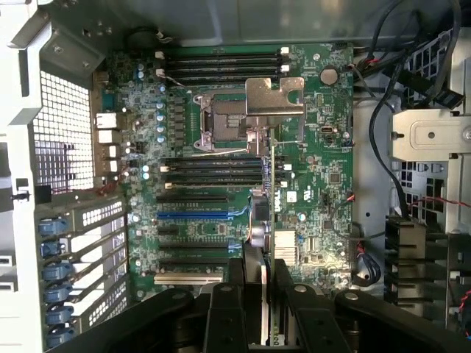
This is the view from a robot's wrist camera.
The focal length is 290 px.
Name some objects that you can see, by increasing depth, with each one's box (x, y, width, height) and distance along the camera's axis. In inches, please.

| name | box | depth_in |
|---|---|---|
| black cable | [417, 0, 44, 107] | 10.2 |
| black cable | [366, 0, 37, 60] | 11.0 |
| black cable | [352, 242, 29, 45] | 13.8 |
| green computer motherboard | [107, 43, 246, 256] | 14.3 |

